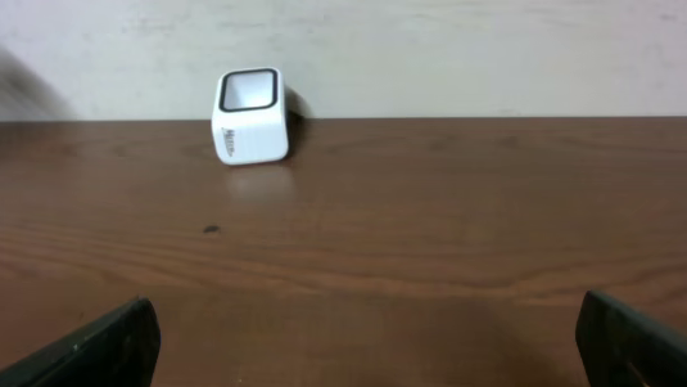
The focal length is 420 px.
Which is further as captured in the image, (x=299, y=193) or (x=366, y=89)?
(x=366, y=89)

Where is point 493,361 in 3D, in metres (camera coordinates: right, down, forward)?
(0.097, 0.108, 0.267)

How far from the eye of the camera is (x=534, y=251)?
0.347 metres

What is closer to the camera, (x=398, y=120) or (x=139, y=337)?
(x=139, y=337)

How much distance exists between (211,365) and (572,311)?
0.832 ft

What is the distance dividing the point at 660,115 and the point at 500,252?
1.254 feet

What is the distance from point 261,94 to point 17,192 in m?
0.317

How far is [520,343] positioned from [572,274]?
8.5 centimetres

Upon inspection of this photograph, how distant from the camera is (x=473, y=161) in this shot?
1.589ft

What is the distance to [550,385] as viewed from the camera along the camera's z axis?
0.820 ft

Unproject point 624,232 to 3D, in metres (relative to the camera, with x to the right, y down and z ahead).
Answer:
(0.249, 0.034, 0.357)

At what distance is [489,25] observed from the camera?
515mm

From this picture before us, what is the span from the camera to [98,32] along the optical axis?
0.617 m

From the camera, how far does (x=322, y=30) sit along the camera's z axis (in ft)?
1.824

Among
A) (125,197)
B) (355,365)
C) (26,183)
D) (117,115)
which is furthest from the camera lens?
(117,115)

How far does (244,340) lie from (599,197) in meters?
0.353

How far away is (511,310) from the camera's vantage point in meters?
0.298

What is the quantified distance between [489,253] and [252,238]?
215mm

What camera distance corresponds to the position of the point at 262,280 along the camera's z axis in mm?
348

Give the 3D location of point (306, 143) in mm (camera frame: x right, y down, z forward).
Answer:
(-49, -68, 564)

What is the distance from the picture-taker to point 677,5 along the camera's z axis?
0.466 m

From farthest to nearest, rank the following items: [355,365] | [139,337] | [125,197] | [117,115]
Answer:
[117,115] → [125,197] → [355,365] → [139,337]

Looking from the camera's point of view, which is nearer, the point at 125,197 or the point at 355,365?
the point at 355,365
